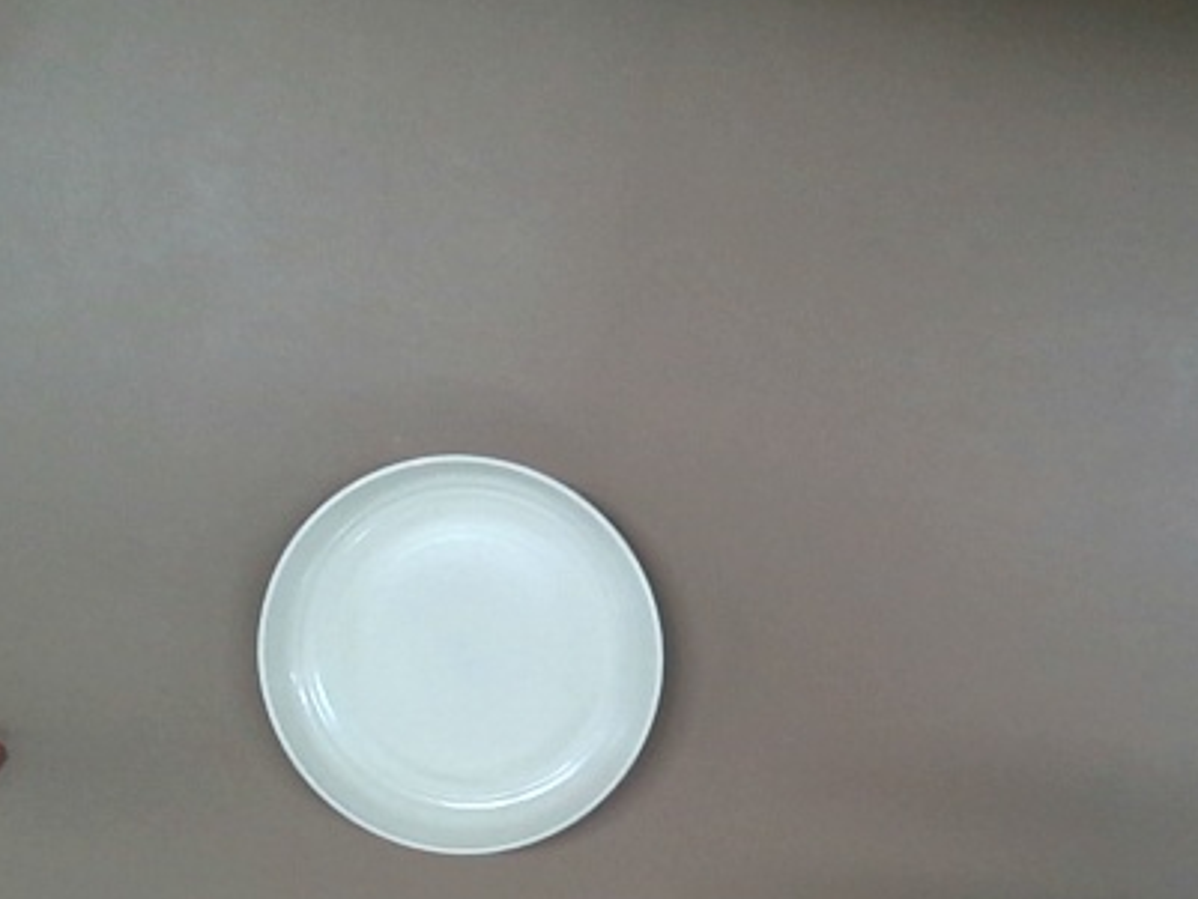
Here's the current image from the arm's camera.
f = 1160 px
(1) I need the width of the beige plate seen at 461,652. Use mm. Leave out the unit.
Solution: 200
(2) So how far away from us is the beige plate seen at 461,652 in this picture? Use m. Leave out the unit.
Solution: 0.586
